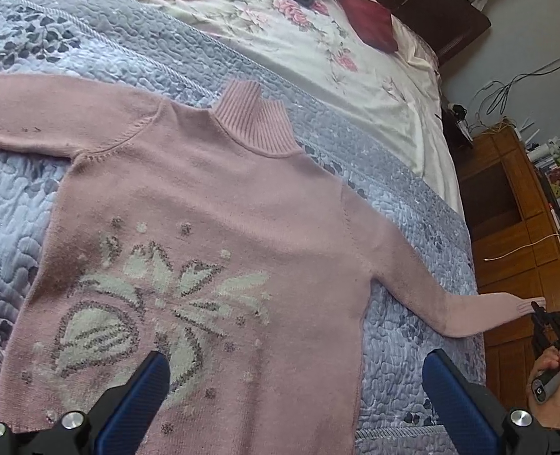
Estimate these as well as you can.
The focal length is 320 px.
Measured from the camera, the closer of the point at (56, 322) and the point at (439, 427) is the point at (56, 322).
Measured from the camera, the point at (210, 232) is 38cm away.
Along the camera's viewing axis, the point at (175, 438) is 25cm out.
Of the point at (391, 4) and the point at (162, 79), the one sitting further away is the point at (391, 4).
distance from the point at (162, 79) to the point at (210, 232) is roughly 30cm
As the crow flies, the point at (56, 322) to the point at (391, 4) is 192cm.
